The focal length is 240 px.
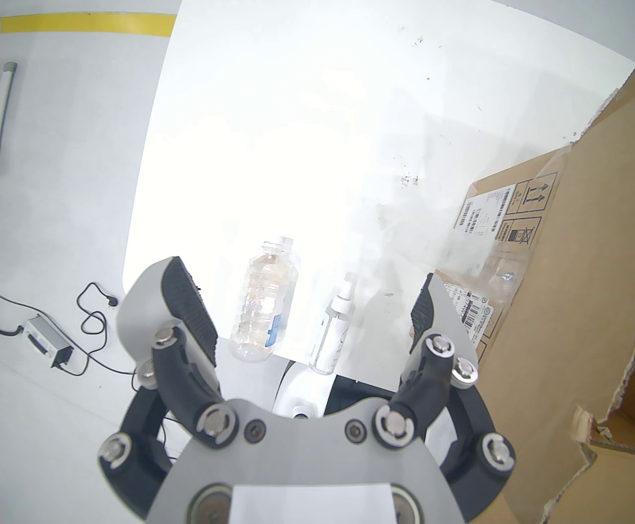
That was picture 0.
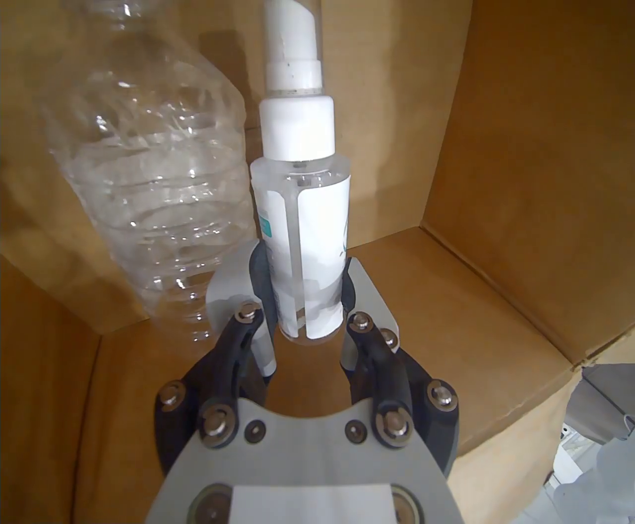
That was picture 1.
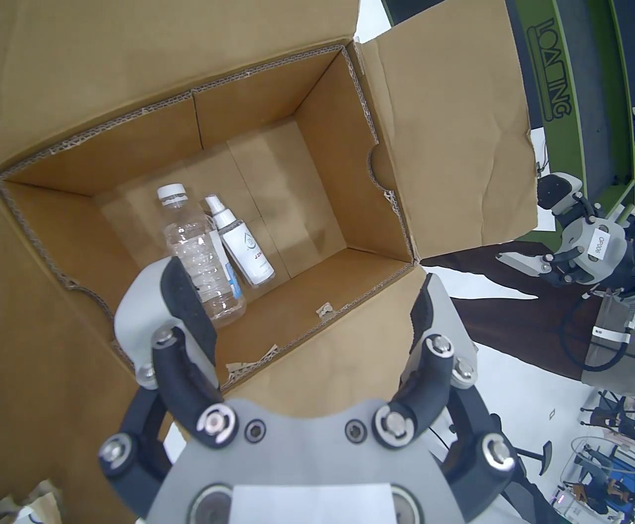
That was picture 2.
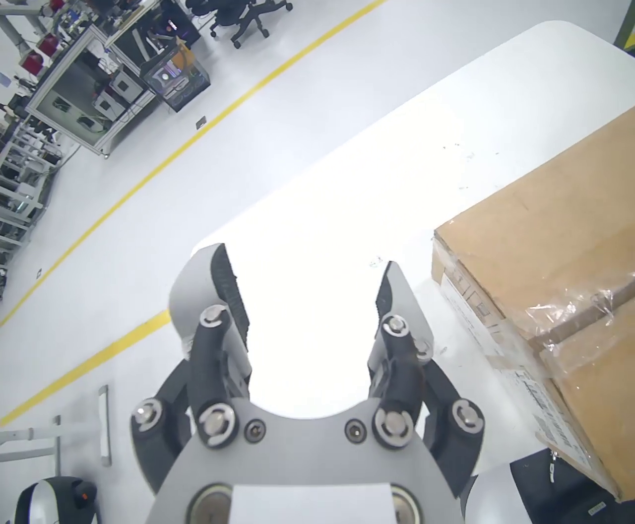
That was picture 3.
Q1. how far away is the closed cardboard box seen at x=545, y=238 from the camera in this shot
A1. 180 mm

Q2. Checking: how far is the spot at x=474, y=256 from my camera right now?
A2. 201 mm

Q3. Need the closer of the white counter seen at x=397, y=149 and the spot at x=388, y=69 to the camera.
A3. the white counter seen at x=397, y=149

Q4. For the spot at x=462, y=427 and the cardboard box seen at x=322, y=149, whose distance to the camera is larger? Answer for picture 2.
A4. the cardboard box seen at x=322, y=149

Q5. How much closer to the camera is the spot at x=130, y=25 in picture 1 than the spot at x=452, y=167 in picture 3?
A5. 316 mm

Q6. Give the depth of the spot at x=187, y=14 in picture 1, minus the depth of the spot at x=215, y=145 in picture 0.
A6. -263 mm

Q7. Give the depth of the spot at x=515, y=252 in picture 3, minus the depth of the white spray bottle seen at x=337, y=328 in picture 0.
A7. -145 mm

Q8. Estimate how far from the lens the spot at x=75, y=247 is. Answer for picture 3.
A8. 2382 mm

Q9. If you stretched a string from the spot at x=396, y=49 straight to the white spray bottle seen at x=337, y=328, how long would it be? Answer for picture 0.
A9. 393 mm

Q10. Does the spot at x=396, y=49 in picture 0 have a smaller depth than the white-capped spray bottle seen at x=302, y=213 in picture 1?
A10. no

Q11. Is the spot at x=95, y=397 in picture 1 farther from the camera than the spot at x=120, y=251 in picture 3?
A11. no

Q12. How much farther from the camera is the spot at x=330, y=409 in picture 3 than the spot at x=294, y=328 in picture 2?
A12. 111 mm

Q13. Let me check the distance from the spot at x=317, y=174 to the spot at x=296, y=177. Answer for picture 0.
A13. 30 mm

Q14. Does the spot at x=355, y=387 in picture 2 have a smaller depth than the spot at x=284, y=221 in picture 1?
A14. no

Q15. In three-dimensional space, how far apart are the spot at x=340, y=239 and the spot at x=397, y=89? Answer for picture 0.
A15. 220 mm

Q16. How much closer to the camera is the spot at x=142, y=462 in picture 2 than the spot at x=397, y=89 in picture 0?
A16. 255 mm

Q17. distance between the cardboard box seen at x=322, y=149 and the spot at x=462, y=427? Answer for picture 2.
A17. 332 mm

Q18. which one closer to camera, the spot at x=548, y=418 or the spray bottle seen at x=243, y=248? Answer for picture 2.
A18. the spray bottle seen at x=243, y=248

